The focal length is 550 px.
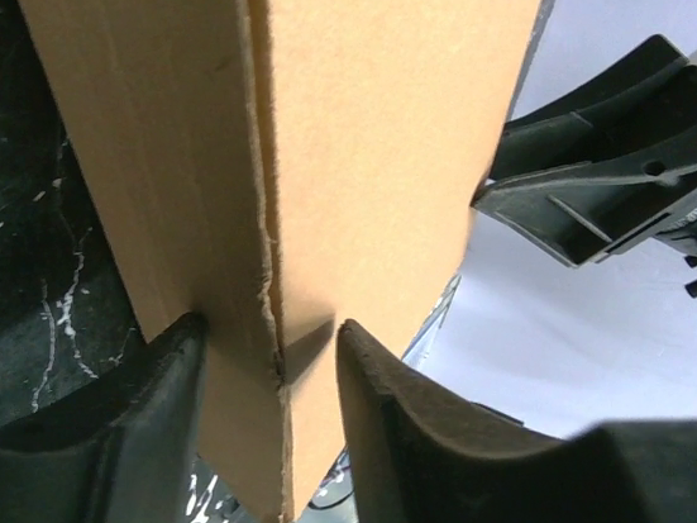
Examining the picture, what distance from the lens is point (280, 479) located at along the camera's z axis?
0.571ft

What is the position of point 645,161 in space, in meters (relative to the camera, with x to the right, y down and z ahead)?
(0.127, -0.043, 0.253)

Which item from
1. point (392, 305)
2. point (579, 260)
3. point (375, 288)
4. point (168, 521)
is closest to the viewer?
point (168, 521)

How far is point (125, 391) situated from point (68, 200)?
6.6 centimetres

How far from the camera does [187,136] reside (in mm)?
96

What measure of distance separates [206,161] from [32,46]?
0.05 metres

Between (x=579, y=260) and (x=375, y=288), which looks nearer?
(x=375, y=288)

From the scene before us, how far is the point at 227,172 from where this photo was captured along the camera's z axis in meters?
0.10

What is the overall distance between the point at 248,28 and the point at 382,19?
0.139 feet

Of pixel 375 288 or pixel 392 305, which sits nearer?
pixel 375 288

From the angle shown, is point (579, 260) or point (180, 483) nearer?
point (180, 483)

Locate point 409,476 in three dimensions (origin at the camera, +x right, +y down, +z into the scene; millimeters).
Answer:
(7, 26, 67)

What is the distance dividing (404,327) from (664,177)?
0.422ft

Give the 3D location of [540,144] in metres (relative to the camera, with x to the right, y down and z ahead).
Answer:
(0.094, -0.058, 0.283)

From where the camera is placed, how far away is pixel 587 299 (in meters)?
0.71

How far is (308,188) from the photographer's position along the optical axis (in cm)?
10.8

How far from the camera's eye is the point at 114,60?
0.306 ft

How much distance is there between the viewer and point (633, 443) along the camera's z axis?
3.5 cm

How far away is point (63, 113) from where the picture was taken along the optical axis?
4.47 inches

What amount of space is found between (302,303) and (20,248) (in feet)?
0.23

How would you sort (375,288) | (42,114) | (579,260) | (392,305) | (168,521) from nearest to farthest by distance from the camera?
(168,521) → (42,114) → (375,288) → (392,305) → (579,260)

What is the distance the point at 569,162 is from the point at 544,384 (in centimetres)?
55.6

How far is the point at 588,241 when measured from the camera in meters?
0.30
